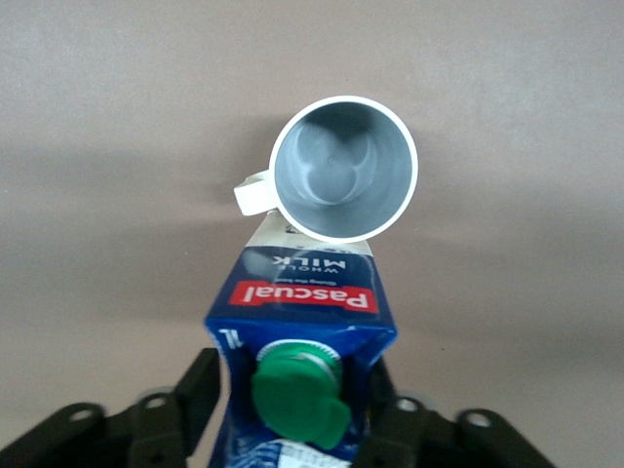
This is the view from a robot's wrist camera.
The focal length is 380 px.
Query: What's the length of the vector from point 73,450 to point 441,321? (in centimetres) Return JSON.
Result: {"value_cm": 29.8}
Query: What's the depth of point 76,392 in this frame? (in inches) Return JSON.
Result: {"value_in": 13.8}
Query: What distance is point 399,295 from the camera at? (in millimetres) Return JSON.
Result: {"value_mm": 329}
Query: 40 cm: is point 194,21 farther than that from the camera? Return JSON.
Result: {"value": false}
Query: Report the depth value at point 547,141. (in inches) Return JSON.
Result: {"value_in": 11.7}
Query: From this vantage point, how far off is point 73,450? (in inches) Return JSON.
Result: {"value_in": 3.8}
